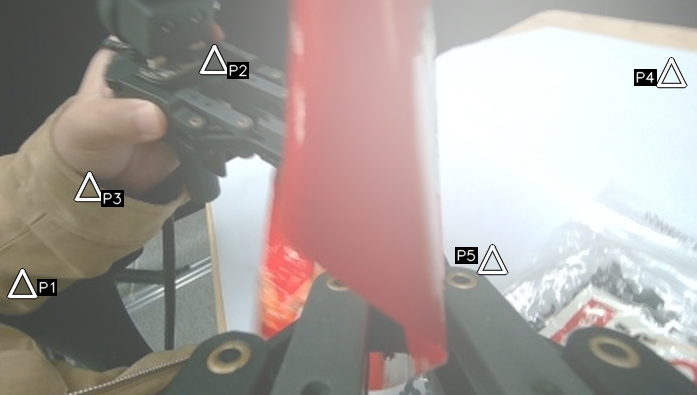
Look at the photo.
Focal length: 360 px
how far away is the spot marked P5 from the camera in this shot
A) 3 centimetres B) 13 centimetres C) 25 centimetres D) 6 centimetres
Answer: C
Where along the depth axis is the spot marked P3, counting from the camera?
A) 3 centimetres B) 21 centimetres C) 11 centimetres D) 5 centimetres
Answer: B
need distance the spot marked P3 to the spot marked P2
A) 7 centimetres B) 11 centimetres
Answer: B
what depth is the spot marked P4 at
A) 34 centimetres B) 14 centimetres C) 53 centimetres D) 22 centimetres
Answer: A
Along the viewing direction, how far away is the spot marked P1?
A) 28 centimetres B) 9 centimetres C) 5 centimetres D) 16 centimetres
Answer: A
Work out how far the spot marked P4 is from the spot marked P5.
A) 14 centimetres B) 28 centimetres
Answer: B
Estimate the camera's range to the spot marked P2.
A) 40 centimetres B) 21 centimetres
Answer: B
